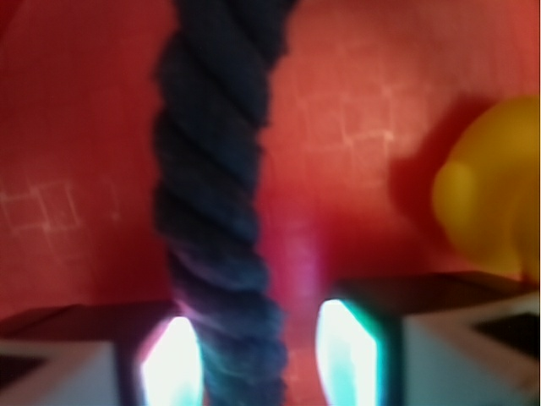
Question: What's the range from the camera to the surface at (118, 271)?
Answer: 2.7 inches

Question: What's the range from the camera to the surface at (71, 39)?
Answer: 2.1 inches

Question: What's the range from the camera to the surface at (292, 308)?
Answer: 2.8 inches

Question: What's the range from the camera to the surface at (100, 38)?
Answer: 2.1 inches

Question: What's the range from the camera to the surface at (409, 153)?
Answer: 2.4 inches

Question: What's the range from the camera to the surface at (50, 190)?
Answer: 2.4 inches

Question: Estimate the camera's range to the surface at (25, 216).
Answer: 2.5 inches

